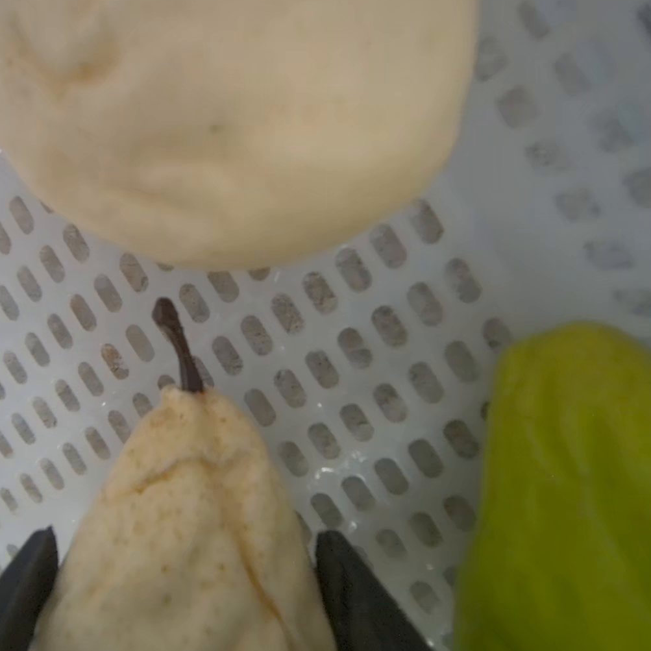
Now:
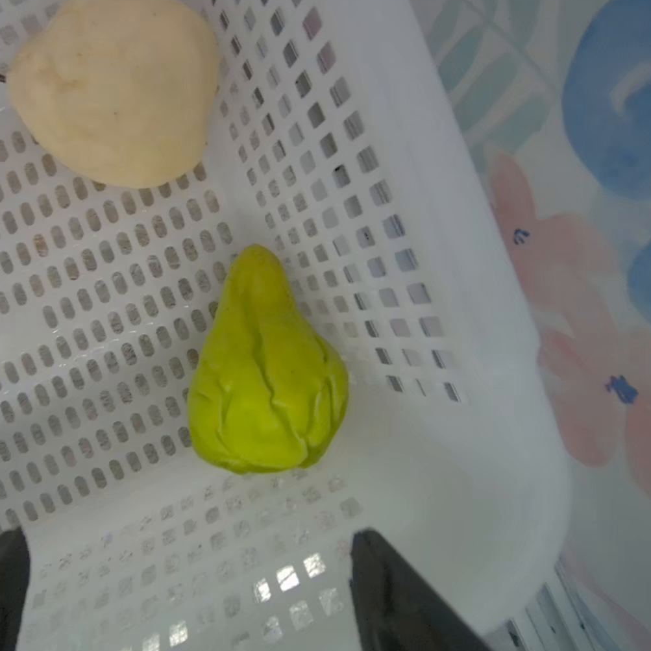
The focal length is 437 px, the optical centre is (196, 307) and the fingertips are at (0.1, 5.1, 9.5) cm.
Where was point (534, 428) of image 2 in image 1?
out of view
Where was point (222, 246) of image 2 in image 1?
[458, 308]
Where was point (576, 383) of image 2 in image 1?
out of view
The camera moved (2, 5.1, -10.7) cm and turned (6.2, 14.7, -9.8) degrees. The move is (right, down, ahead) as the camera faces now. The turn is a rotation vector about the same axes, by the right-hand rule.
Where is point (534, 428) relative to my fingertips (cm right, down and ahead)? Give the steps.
Match in image 1: out of view, so can't triangulate
Depth: about 12.7 cm
Right of the camera: about 9.9 cm
Down from the camera: about 3.3 cm
Offset = (right, down, depth) - fingertips = (9.9, 3.3, 12.7) - (0.1, 5.1, 9.5) = (9.8, -1.8, 3.2) cm
Between the fingers? no
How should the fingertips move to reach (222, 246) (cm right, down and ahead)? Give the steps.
Match in image 1: (458, 308)
Lens distortion: small
Corrected for the turn = (458, 308) rotated by (-6.2, -14.7, 9.8) degrees = (318, 384)
Shift in y = 384 - 246 = 138 px
Pixels from centre = 384 - 307 = 77 px
Depth = (focal length * move down - pixels from centre * move ahead) / shift = (437 * 5.1 - 77 * (-10.7)) / 138 = (2228.7 - (-823.9)) / 138 = 3052.6 / 138 = 22.1 cm
Right of the camera: about 1.3 cm
Down from the camera: about -2.9 cm
Offset = (right, down, depth) - fingertips = (1.3, -2.9, 22.1) - (0.1, 5.1, 9.5) = (1.2, -8.0, 12.6) cm
Between the fingers? no
